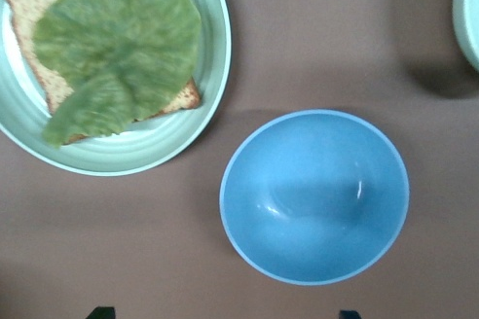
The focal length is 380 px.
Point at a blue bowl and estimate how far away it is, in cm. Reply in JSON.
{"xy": [313, 189], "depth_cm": 32.2}
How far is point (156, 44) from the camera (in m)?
0.27
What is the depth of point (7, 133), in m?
0.28
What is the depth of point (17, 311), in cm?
37.0
